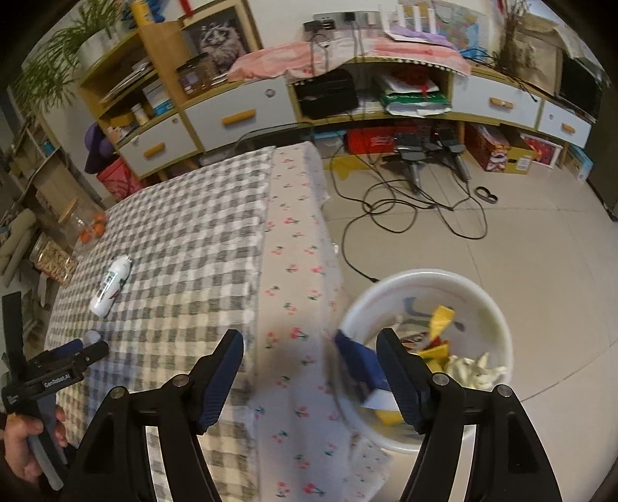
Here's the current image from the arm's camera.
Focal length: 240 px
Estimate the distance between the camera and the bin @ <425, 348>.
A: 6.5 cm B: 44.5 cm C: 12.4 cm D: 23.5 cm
D: 23.5 cm

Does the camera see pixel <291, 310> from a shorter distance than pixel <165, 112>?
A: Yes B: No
A: Yes

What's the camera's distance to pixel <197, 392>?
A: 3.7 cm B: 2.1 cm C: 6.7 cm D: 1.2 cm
C: 6.7 cm

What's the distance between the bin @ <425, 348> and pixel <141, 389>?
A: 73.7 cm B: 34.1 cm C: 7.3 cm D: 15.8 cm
B: 34.1 cm

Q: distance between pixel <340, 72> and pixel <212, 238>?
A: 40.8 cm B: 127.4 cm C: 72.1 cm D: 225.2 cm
C: 72.1 cm

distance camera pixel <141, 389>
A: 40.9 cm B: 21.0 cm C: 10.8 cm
B: 21.0 cm

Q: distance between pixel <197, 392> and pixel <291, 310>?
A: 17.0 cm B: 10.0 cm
A: 17.0 cm

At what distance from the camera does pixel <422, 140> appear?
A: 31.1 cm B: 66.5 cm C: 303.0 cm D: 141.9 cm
B: 66.5 cm

